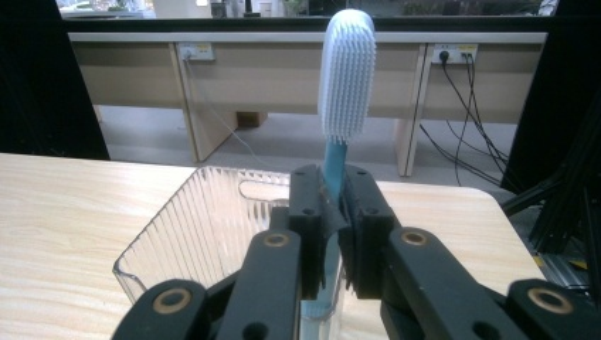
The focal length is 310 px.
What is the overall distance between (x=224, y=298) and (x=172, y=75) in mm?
1687

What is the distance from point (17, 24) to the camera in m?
1.061

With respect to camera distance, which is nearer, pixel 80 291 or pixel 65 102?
pixel 80 291

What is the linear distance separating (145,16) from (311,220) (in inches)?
69.63

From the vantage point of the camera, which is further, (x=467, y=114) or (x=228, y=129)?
(x=228, y=129)

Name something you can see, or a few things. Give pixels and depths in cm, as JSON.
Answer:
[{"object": "blue toothbrush", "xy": [345, 78], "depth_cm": 8.1}]

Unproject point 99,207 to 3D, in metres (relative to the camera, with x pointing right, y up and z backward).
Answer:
(-0.243, -0.044, -0.372)

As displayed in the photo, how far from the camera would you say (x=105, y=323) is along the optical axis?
23.7cm

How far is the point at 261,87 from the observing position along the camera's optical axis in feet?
4.928

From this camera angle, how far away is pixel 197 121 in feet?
5.518

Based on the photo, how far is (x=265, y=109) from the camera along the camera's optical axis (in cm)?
156.5

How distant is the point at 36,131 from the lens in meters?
1.214

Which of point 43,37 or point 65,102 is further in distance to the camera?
point 65,102

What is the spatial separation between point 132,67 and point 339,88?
179.7 cm

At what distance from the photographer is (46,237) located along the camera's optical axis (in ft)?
1.070

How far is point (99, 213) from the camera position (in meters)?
0.360

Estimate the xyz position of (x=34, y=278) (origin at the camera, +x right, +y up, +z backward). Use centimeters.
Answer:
(-24.1, -9.8, -27.8)

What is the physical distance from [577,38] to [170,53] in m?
1.541
